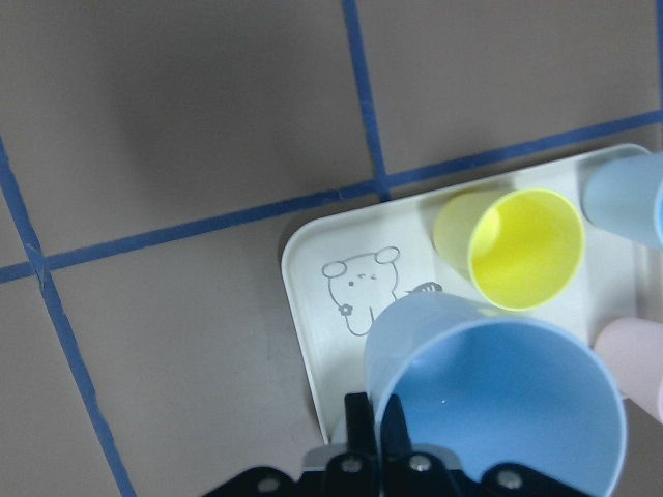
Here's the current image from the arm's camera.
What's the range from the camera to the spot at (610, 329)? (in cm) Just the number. 39.4
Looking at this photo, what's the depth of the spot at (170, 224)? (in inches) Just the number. 13.5
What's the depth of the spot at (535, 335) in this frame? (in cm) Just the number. 18.2
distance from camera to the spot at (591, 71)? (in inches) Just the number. 15.3
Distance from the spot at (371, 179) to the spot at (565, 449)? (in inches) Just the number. 9.3
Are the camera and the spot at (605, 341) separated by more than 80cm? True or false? False
